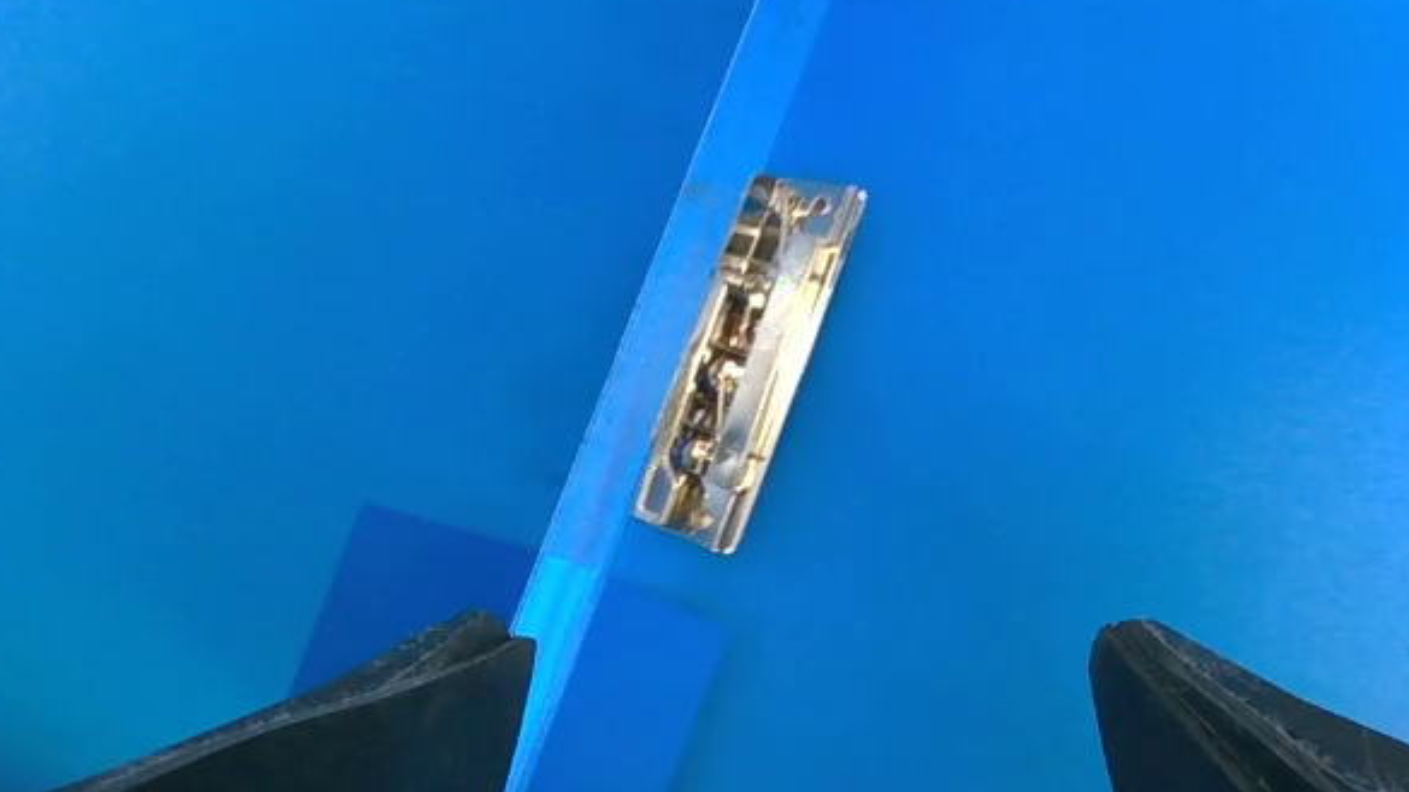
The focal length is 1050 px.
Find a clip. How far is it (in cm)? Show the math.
Pixel: (747, 364)
Edge pixels: (680, 533), (812, 181)
Size in the image = √((812 - 680)² + (533 - 181)²) = 376 px
True size ≈ 10.1 cm
Depth = focal length × true size / size in the image = 1050 × 10.1 / 376 = 28.2 cm
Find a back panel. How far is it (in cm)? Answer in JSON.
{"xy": [1306, 290], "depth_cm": 27.8}
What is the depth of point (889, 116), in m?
0.29
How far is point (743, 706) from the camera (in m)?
0.28
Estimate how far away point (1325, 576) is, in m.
0.27
